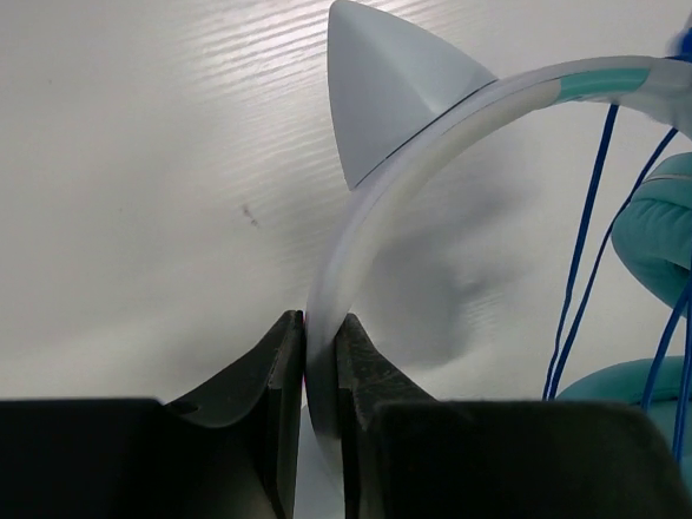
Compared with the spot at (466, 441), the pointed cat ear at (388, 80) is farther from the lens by 90 millimeters.
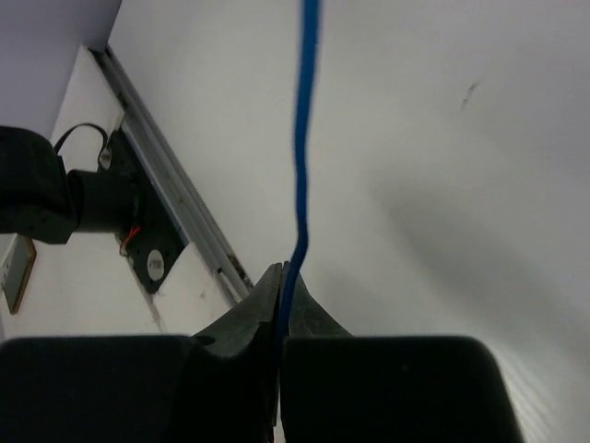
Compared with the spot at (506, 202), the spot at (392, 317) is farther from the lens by 36 millimeters.
